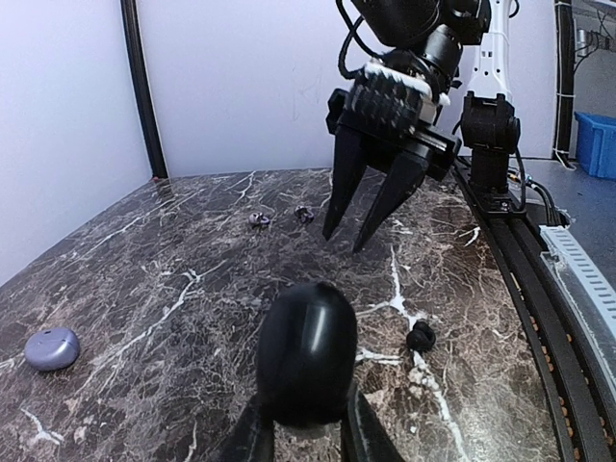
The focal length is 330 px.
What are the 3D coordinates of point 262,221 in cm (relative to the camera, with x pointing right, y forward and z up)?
(-5.4, 46.5, 1.5)

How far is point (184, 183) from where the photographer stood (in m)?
0.712

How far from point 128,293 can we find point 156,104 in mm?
623

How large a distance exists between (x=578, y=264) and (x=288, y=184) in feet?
1.596

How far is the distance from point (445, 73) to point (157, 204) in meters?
0.561

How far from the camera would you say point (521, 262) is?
30.4cm

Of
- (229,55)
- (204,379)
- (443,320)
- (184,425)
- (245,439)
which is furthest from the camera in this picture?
(229,55)

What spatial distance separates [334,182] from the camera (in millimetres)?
231

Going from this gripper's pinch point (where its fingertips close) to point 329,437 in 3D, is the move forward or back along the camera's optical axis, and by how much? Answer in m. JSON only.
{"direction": "forward", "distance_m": 0.087}

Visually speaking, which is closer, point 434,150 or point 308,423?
point 308,423

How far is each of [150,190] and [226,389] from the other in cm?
60.7

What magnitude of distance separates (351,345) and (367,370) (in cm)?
17.2

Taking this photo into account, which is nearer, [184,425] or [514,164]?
[184,425]

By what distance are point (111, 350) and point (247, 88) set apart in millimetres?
627

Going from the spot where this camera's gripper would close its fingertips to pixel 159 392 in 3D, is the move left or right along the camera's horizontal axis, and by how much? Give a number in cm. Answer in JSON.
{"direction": "left", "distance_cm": 11.2}

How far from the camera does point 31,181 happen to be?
475 millimetres

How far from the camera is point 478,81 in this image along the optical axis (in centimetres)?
39.3

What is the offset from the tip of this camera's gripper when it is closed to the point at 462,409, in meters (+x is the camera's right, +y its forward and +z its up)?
(0.105, 0.086, -0.063)

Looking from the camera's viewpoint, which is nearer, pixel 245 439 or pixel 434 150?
pixel 245 439

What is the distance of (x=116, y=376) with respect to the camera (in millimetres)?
234

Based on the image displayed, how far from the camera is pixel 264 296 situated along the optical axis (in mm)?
319

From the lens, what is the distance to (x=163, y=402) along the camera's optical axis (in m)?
0.211

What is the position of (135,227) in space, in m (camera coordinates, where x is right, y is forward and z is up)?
(-0.283, 0.519, 0.008)

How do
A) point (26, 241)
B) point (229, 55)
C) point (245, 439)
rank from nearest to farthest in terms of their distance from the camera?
point (245, 439)
point (26, 241)
point (229, 55)

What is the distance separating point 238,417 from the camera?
0.200 meters

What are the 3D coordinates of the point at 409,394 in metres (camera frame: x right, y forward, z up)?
(0.075, 0.199, -0.111)

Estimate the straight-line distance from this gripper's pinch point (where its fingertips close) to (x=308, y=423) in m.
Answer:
0.027
